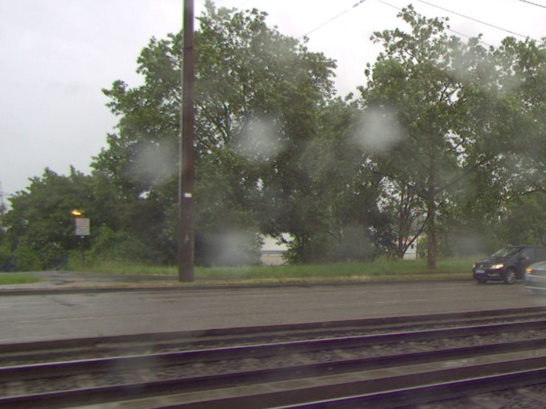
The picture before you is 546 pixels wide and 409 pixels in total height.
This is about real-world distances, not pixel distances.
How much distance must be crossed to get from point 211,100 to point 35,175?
17692 millimetres

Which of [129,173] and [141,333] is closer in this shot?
[141,333]

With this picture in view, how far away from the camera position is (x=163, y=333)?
888cm

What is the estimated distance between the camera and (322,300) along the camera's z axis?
14427mm

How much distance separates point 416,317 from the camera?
414 inches

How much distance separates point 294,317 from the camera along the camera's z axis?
11.2 m

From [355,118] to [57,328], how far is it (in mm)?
22161

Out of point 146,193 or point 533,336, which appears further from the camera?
point 146,193

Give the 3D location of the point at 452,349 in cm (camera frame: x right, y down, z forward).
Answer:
(243, 190, 783)

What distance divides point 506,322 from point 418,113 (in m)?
17.0

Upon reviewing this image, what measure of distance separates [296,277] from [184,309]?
871cm

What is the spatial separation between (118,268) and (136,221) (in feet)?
28.4

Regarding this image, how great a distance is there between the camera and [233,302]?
1412 cm

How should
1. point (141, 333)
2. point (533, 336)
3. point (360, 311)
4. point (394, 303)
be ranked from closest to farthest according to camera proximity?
point (141, 333), point (533, 336), point (360, 311), point (394, 303)

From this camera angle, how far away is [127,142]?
4104cm

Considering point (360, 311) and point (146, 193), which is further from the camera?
point (146, 193)

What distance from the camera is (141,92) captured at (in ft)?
131

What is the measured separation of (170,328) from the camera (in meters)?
10.1

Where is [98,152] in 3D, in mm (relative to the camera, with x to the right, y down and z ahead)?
(-10018, -2870, 37891)

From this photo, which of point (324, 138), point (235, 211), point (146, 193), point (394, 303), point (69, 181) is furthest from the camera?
point (69, 181)

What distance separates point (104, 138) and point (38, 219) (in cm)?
1052

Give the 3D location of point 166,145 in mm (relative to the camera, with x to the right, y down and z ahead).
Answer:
(-7307, -3961, 44964)

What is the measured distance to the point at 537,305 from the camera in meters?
11.7
